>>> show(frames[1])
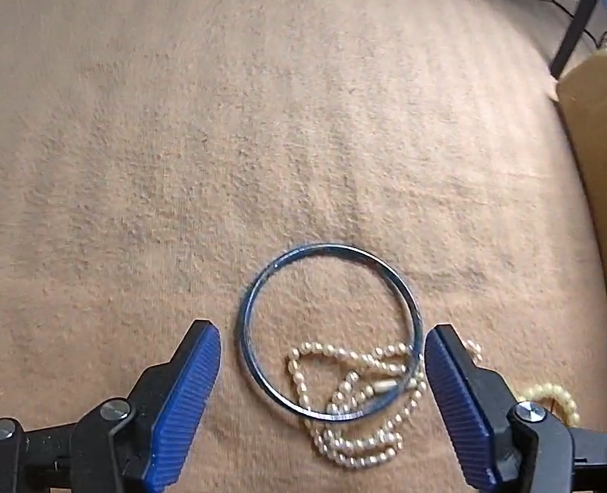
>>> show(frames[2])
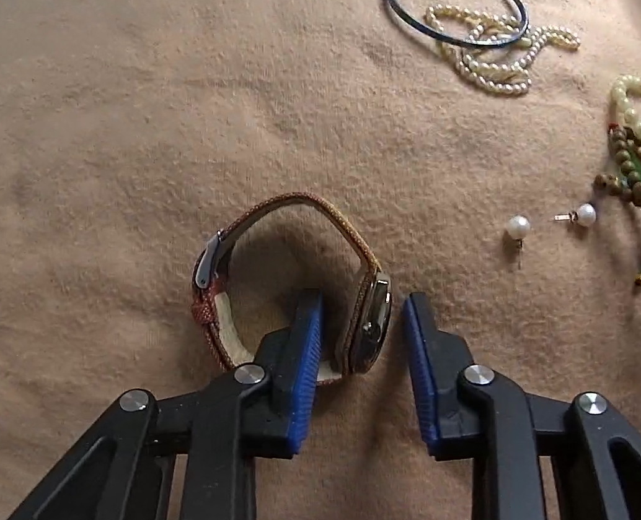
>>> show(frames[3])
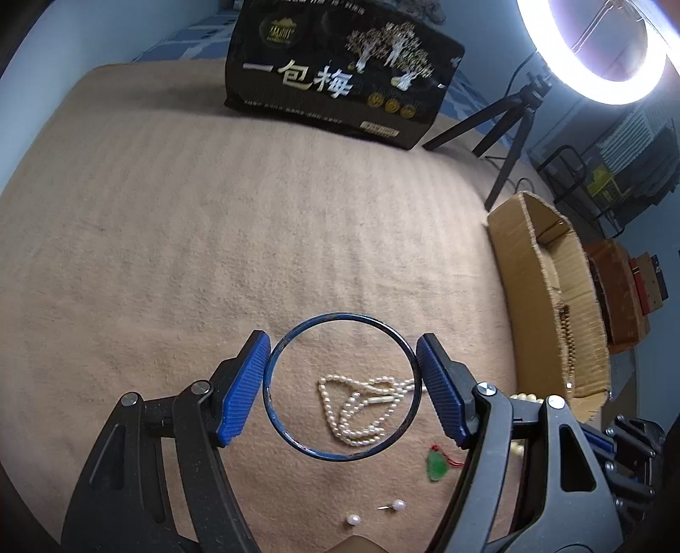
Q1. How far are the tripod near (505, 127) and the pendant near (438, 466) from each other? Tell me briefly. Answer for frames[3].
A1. It comes to 41.8 cm.

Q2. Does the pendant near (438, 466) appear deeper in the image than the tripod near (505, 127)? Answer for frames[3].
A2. no

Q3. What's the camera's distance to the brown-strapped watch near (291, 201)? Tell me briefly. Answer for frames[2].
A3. The depth is 11.6 cm.

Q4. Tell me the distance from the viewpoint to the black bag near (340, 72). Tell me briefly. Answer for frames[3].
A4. Its depth is about 20.8 cm.

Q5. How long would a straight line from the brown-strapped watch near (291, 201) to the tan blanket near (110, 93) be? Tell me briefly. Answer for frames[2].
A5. About 9.7 cm.

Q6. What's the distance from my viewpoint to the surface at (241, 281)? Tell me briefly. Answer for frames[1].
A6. Its depth is about 15.0 cm.

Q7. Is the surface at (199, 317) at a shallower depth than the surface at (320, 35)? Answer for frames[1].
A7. yes

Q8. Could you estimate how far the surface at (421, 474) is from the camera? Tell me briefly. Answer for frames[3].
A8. Estimated at 14.3 cm.

